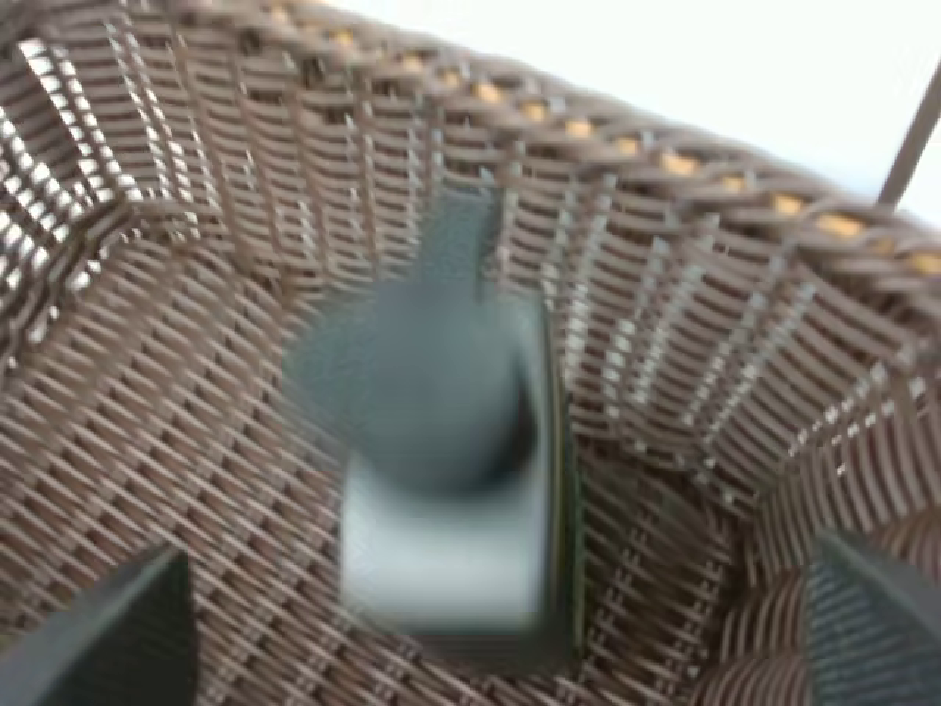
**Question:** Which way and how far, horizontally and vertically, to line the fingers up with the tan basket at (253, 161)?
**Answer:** 0.065 m to the left, 0.030 m up

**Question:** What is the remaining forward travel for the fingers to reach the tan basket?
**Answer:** Roughly 0.155 m

